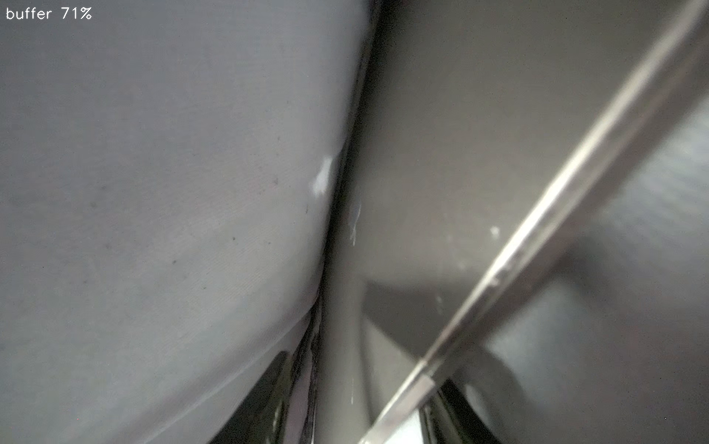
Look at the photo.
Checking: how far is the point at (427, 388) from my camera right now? The range from the camera to the point at (427, 388) is 0.076 meters.
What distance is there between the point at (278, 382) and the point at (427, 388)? The point at (427, 388) lies at a distance from the point at (278, 382) of about 0.048 meters.
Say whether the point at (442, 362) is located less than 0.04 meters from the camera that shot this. No
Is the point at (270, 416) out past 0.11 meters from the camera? No
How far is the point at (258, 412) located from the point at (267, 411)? The point at (258, 412) and the point at (267, 411) are 0.007 meters apart.
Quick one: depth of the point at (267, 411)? The camera sees the point at (267, 411) at a depth of 0.073 meters.
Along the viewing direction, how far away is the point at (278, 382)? The scene depth at the point at (278, 382) is 0.082 meters.
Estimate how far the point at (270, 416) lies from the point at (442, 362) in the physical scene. The actual distance between the point at (442, 362) and the point at (270, 416) is close to 0.054 meters.
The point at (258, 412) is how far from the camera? The z-distance from the camera to the point at (258, 412) is 0.067 meters.
